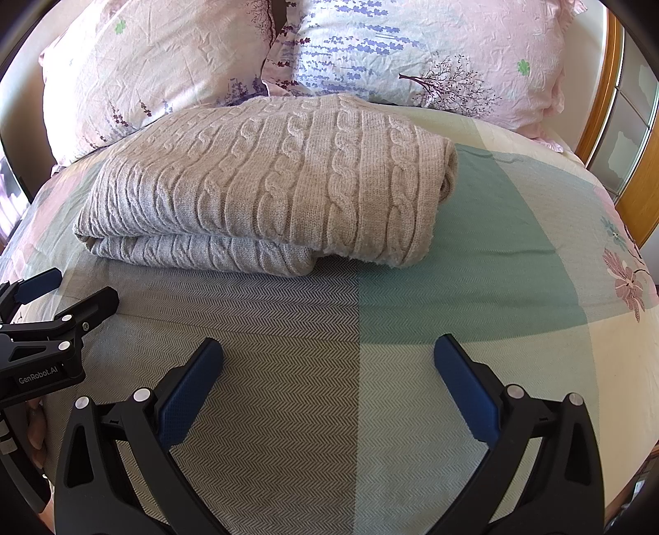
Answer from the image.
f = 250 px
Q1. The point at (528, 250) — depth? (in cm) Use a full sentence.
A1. The point at (528, 250) appears at a camera distance of 14.1 centimeters.

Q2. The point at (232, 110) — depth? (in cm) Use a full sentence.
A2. The point at (232, 110) appears at a camera distance of 15.1 centimeters.

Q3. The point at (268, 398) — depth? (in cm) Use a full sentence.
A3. The point at (268, 398) appears at a camera distance of 9.5 centimeters.

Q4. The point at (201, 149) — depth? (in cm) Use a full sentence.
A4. The point at (201, 149) appears at a camera distance of 11.6 centimeters.

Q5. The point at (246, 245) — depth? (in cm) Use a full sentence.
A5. The point at (246, 245) appears at a camera distance of 11.4 centimeters.

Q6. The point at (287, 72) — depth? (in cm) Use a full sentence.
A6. The point at (287, 72) appears at a camera distance of 26.5 centimeters.

